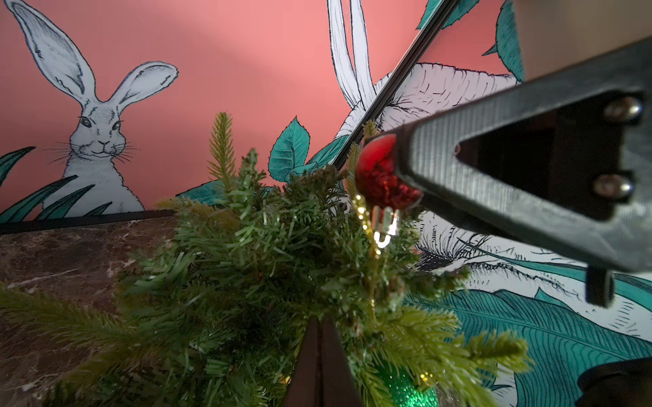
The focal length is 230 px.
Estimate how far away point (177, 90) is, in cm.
39.5
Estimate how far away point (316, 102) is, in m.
0.632
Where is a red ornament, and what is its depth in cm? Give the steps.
Location: (385, 191)
Opposite edges: (367, 143), (398, 209)
Size in pixels = √((398 − 367)² + (209 − 143)²) = 73 px
Physical size ≈ 2.5 cm
Depth = focal length × physical size / size in pixels = 230 × 2.5 / 73 = 7.9 cm
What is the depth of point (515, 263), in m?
0.591
